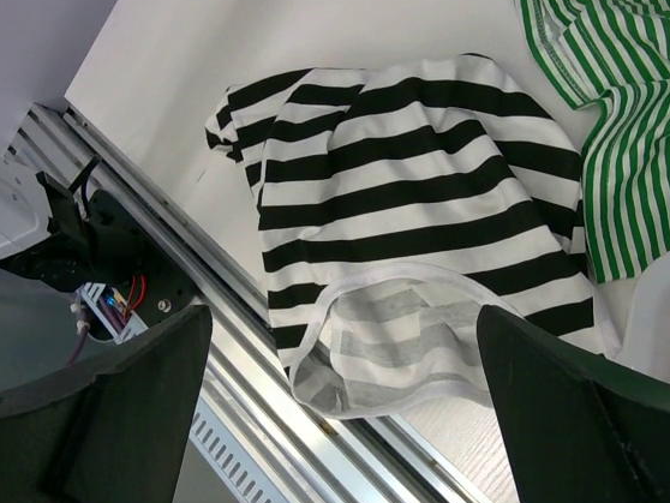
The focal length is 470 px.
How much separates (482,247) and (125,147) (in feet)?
1.457

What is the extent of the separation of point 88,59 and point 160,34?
13.0 cm

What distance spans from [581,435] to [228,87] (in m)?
0.457

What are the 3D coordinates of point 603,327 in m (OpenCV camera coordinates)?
(0.182, 0.051, 0.312)

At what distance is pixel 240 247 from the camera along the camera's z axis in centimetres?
47.2

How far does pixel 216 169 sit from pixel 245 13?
0.175 m

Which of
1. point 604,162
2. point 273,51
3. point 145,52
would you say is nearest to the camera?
point 604,162

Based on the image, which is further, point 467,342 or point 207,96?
point 207,96

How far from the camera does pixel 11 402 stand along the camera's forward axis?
0.252 feet

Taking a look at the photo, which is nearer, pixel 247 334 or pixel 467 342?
pixel 467 342

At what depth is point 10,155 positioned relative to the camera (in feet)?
2.214

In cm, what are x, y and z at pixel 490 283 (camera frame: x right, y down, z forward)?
(11.2, 2.3, 33.5)

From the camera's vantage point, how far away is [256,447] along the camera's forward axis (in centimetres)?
43.3

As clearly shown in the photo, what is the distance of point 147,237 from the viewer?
523 mm

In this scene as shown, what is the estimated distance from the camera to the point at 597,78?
0.334 m

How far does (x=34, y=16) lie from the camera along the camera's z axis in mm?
602

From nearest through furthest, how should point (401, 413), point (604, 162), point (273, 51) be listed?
point (604, 162) < point (401, 413) < point (273, 51)

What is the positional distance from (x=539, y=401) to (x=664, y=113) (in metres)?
0.299

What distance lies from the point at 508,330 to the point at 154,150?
51.4 centimetres

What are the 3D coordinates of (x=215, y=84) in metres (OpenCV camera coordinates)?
(-0.130, -0.182, 0.518)

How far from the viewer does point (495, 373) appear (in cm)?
13.2

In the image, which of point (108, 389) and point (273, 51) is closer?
point (108, 389)

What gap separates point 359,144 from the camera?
375 millimetres
